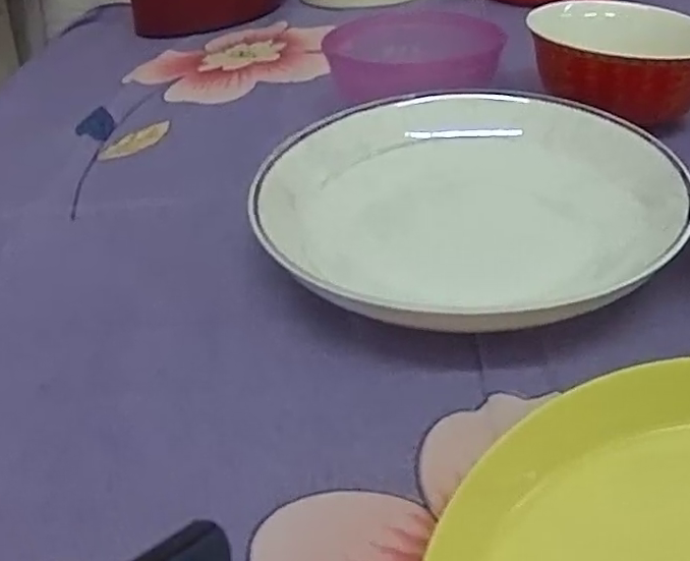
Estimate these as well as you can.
What's the depth of the red bowl seen at (623,59) in this frame? Report lengths in centimetres. Just the number. Answer: 33.4
Depth to pixel (203,58), please. Report lengths in centimetres. Just the number. Answer: 53.2
Along the viewing direction, how far away is the blue-rimmed white plate seen at (471,208)? Report lengths in centimetres. Just the number. Answer: 31.5
Can you tell how far pixel (388,372) is from the camera? Report lengths in centimetres. Just the number. Answer: 24.9
Compare pixel (598,528) with pixel (545,212): which one is closer to the camera? Answer: pixel (598,528)
